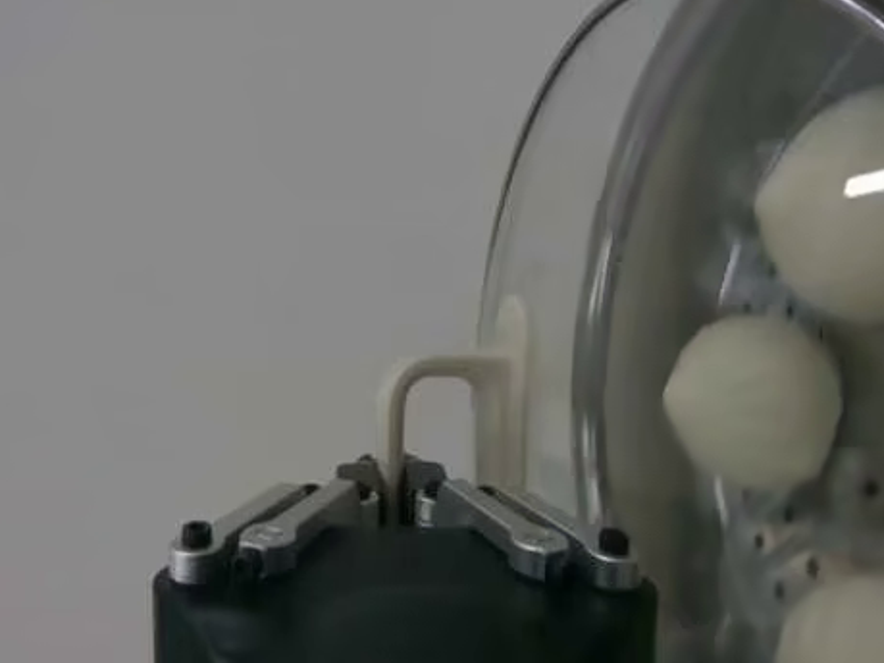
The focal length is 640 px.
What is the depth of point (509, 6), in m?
0.525
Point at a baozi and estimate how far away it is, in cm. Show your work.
Pixel: (871, 205)
Edges: (864, 91), (864, 324)
Size in pixels = 324 - 91 = 233 px
Physical size ≈ 7.8 cm
Distance = focal length · physical size / size in pixels = 640 · 7.8 / 233 = 21.4 cm
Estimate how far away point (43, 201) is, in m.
0.516
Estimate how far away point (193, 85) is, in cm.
51.5
